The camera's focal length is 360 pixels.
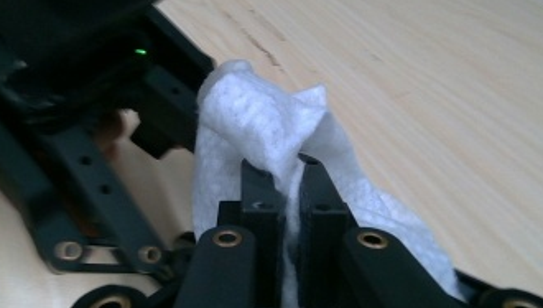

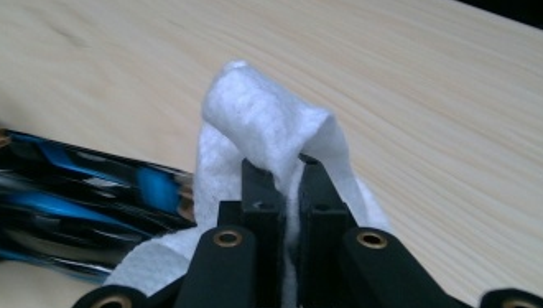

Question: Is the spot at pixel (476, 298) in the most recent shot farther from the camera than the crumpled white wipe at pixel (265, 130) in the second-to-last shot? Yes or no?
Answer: yes

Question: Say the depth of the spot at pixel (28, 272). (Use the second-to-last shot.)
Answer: 15.4 cm

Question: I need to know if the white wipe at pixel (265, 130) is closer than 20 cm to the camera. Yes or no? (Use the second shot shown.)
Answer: yes

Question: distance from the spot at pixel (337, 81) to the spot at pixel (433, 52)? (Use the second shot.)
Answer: 10.3 cm

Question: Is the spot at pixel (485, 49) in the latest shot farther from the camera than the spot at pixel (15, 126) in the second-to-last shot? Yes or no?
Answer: yes

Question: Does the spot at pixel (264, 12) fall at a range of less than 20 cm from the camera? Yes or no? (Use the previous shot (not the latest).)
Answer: no

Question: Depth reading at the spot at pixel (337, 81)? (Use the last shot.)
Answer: 27.5 cm

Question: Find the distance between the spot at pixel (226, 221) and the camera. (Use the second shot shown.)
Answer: 8.0 cm

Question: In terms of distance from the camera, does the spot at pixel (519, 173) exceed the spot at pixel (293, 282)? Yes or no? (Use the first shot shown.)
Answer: yes

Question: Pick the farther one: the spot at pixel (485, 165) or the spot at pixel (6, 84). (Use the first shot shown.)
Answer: the spot at pixel (485, 165)

